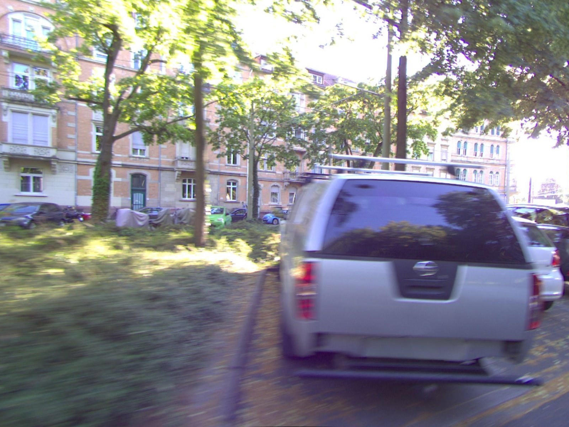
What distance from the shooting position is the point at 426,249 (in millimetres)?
2297

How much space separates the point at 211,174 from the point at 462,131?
103ft

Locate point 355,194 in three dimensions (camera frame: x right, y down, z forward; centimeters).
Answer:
(53, -13, 258)

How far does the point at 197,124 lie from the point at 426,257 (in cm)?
598

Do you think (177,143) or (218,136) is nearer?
(218,136)

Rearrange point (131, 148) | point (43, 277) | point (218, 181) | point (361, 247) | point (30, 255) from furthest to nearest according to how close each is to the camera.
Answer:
point (218, 181), point (131, 148), point (30, 255), point (43, 277), point (361, 247)

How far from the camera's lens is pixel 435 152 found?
53139 millimetres

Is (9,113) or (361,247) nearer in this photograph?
(361,247)

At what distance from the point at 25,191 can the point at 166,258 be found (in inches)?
1146

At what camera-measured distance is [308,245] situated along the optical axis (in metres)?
2.34

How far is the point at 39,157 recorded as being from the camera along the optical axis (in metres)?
28.5

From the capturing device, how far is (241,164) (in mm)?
37675

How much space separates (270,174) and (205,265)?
34507 mm

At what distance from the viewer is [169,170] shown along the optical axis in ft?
111

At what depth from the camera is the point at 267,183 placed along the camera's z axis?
39.4m

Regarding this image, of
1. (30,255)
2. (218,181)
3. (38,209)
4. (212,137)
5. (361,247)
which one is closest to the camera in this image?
(361,247)

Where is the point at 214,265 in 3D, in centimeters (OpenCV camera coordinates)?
(-107, 78, 542)

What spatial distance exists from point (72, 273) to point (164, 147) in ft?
101

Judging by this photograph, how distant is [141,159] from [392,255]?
33587 mm

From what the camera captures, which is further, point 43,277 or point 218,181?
point 218,181

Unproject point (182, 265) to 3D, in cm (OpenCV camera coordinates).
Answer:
(-147, 72, 512)

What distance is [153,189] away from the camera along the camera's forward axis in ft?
109

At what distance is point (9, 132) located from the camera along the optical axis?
26.8m
